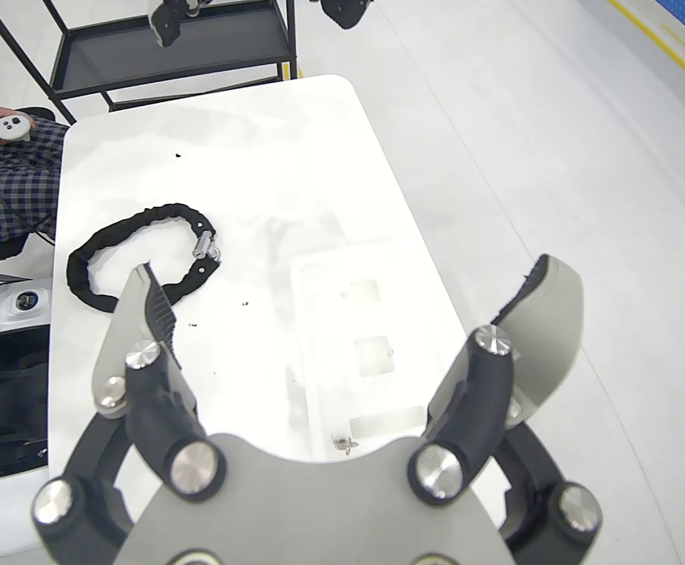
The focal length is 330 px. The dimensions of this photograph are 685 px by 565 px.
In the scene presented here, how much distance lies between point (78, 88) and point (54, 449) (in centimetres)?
98.2

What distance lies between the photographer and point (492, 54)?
160.1 cm

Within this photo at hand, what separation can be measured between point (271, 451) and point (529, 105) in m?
1.822

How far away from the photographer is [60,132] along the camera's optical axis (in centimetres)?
66.3

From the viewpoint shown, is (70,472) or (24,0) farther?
(24,0)

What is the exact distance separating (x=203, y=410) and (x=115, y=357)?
0.406 metres

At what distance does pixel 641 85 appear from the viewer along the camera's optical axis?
1.640 meters

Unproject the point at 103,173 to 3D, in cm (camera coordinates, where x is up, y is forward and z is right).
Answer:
(19.7, 54.5, -44.0)

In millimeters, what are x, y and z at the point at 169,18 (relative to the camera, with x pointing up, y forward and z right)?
(168, 179, -112)

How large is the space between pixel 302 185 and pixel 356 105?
226 mm

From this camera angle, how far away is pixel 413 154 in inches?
52.85

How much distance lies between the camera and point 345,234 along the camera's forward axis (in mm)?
536

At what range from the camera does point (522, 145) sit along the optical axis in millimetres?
1408

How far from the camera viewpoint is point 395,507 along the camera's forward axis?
0.197 ft

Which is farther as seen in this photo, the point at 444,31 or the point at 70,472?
the point at 444,31

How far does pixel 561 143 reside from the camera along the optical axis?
1436mm
